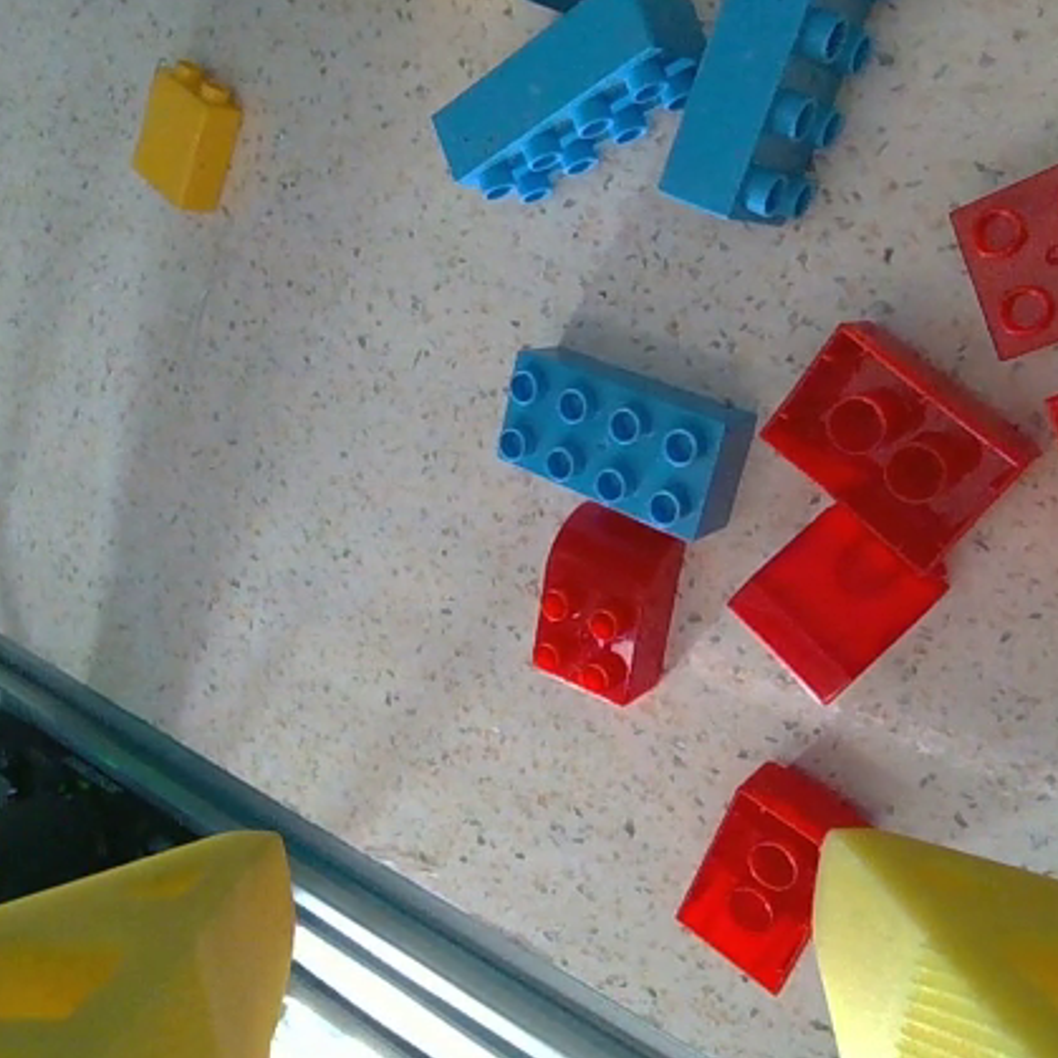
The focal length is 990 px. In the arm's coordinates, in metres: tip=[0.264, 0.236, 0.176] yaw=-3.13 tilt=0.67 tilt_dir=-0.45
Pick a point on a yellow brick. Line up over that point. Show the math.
Yellow brick: pixel (193, 117)
Spot straight below the gripper: (970, 554)
Gap right in the picture ≈ -0.250 m
Gap up in the picture ≈ 0.124 m
Picture right, in the arm's axes = (cos(yaw), sin(yaw)) = (cos(-3.13), sin(-3.13)) = (-1.000, -0.012)
Picture up, in the arm's axes = (-sin(yaw), cos(yaw)) = (0.012, -1.000)
Move = gap right · picture right + gap up · picture up = -0.250 · (-1.000, -0.012) + 0.124 · (0.012, -1.000) = (0.251, -0.121) m
Goal = tip + move = (0.264, 0.236) + (0.251, -0.121) = (0.515, 0.115) m
Distance to move = √(0.251² + (-0.121)²) = 0.279 m
Lined up to begin with (within 0.02 m)? 0.279 ≥ 0.02, so no
